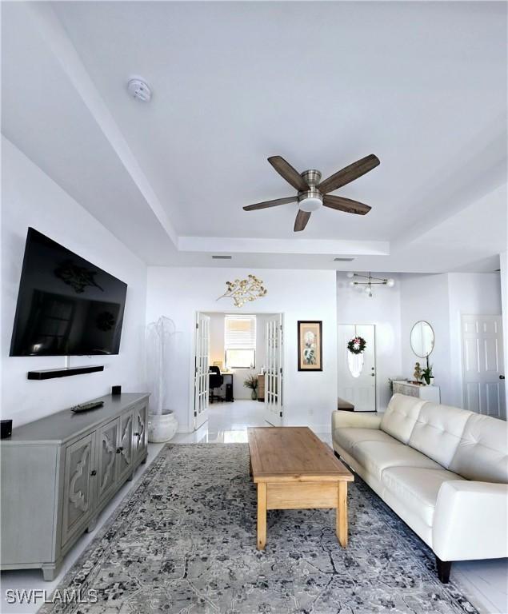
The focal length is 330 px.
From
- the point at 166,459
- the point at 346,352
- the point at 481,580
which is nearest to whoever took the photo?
the point at 481,580

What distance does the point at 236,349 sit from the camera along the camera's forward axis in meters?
9.16

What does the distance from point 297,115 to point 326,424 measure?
15.7 ft

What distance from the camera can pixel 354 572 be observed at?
207cm

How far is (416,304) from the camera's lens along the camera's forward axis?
6602mm

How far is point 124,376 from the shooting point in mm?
4430

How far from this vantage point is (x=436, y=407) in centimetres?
318

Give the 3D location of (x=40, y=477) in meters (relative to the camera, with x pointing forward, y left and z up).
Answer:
(1.93, 1.24, -0.99)

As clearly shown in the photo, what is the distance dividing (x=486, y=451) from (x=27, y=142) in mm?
3826

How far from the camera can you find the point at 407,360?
6836mm

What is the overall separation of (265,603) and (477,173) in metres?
3.43

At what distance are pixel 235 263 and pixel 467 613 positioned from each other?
14.6ft

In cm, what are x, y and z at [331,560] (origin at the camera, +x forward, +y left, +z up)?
(218, -51, -167)

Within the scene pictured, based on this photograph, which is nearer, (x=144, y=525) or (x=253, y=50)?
(x=253, y=50)

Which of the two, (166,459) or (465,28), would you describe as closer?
(465,28)

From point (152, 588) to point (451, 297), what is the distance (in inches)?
231

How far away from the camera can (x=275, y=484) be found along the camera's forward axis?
2387mm

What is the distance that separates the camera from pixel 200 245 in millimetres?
4652

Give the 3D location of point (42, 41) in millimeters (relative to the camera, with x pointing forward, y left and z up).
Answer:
(1438, 917, 1155)

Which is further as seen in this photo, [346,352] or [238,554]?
[346,352]

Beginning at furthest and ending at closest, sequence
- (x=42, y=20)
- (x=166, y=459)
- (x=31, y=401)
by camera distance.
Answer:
1. (x=166, y=459)
2. (x=31, y=401)
3. (x=42, y=20)

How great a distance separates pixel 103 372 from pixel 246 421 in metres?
3.17

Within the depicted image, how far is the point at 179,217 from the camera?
3922mm
